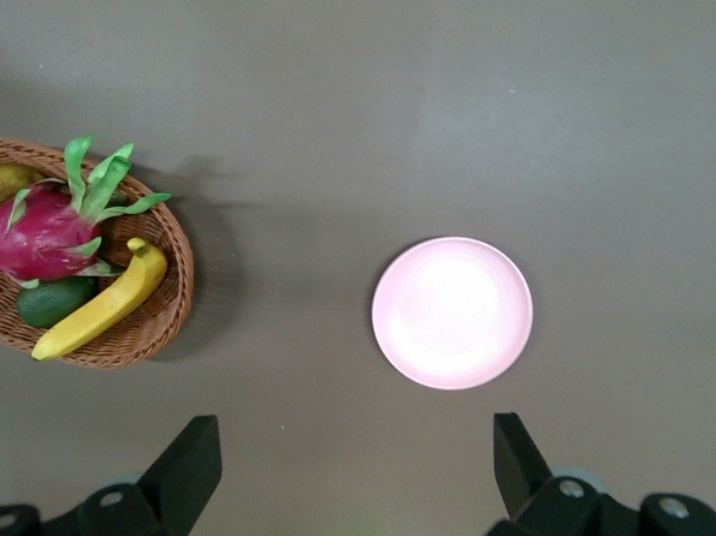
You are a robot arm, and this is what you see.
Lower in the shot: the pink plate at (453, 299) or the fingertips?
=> The fingertips
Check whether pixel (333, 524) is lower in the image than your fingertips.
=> Yes
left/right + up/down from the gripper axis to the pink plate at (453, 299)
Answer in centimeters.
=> Right by 9.7 cm; down by 4.7 cm
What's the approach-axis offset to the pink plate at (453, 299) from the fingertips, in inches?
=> 16.5 in
